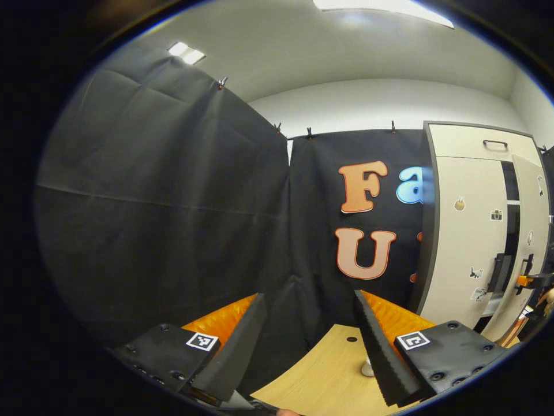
Looking at this photo, what's the depth of the surface at [403, 230]? Use cm.
=> 80 centimeters
Tell me if the surface at [392, 115] is beyond 85 centimeters from the camera.
=> Yep
Is the surface at [243, 240] or is the surface at [349, 293] the farther one from the camera?
=> The surface at [349, 293]
Between the surface at [401, 300] and the surface at [297, 227], how far is it? Use cm.
=> 81 centimeters
Tell me if the surface at [297, 227] is nearer to the camera than 46 centimeters.
=> Nope
how far the surface at [392, 115] from the surface at [438, 115]
Use cm.
=> 56 centimeters
Compute the depth of the surface at [401, 300] in camera coordinates. Use cm.
=> 74 centimeters
